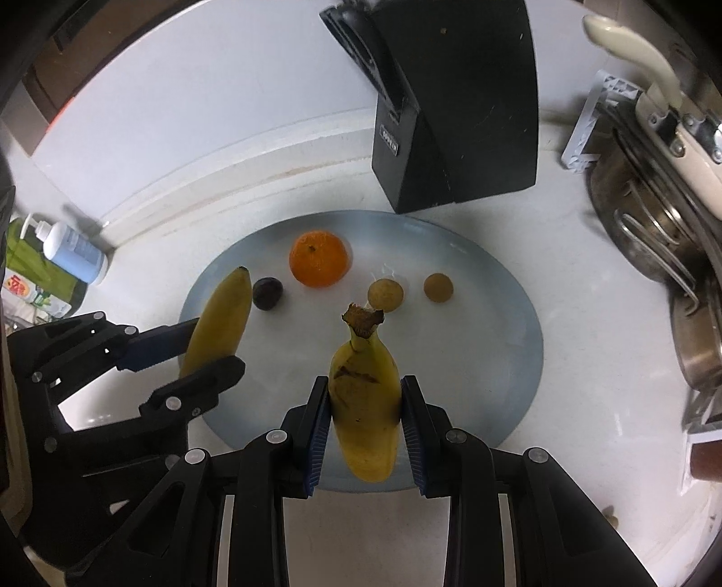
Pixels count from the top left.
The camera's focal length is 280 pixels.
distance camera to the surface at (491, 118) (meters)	0.162
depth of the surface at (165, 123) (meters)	0.193
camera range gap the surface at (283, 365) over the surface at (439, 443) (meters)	0.142
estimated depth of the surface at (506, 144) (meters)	0.189
